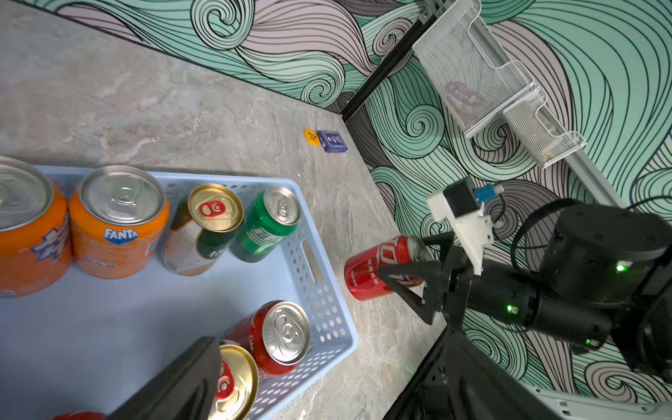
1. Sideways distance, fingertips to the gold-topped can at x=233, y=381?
Left 7.5 cm
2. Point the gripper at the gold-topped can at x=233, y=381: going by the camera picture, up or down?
Down
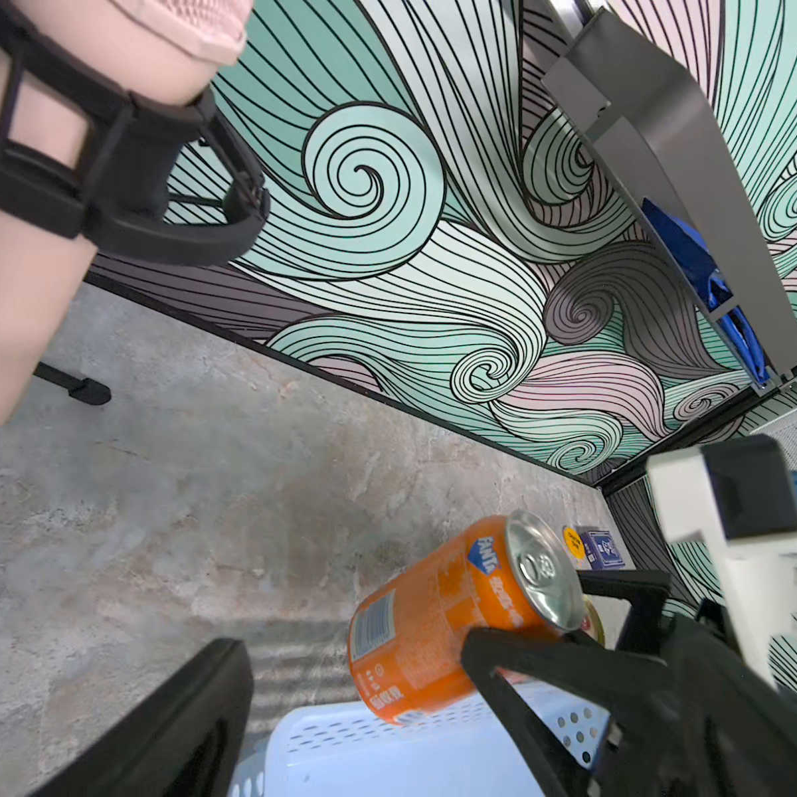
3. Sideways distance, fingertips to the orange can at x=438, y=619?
Left 1.1 cm
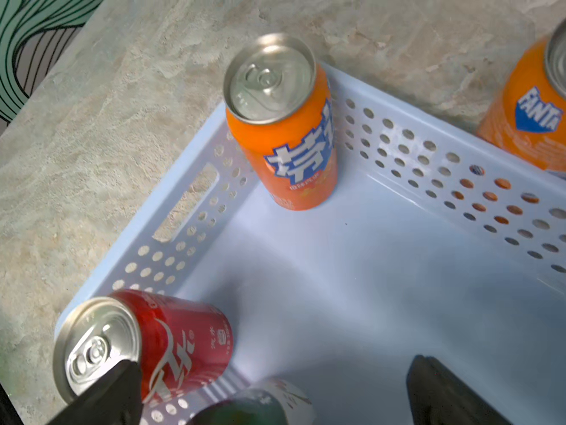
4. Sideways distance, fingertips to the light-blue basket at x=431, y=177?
Right 11.0 cm
